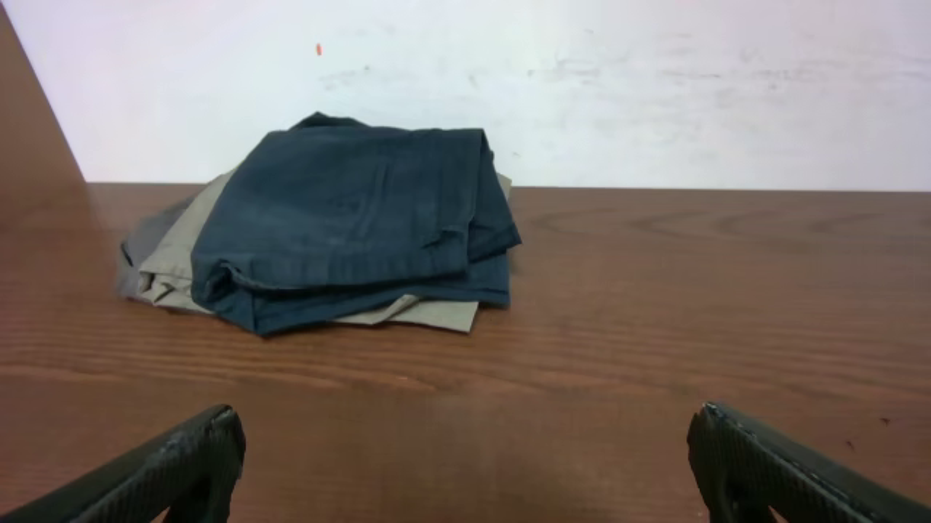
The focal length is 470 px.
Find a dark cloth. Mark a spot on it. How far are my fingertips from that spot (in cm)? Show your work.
Where the fingertips would meet: pixel (464, 428), depth ≈ 9.5 cm
Dark cloth: pixel (360, 218), depth ≈ 41.4 cm
Ahead = object depth − fingertip depth = 41.4 − 9.5 = 31.9 cm
Right of the fingertips ≈ -9.4 cm
Down from the fingertips ≈ -7.1 cm
Total distance = √(ahead² + right² + down²) = √(31.9² + (-9.4)² + (-7.1)²) = 34.0 cm
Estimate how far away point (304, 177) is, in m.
0.45
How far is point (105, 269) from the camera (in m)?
0.46
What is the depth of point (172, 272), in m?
0.37
